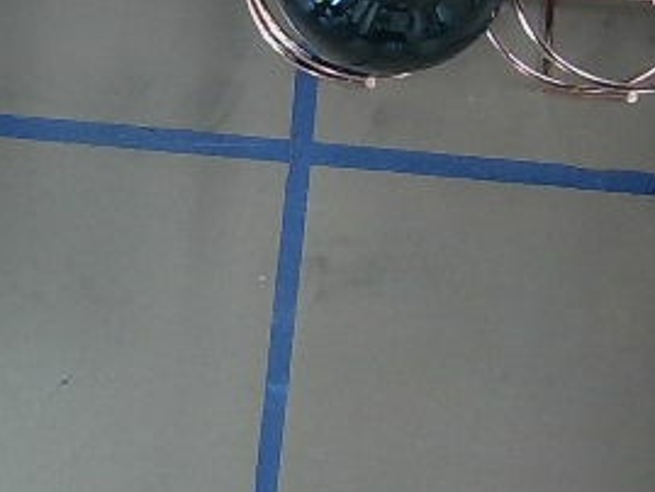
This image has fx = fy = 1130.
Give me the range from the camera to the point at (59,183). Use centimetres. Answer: 47.9 centimetres
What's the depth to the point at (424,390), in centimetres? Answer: 50.0 centimetres
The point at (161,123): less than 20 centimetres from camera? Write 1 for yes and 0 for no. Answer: 0
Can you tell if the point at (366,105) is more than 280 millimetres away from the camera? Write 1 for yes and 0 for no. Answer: 1
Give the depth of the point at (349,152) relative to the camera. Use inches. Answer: 19.1 inches
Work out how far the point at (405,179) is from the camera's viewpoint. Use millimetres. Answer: 487 millimetres
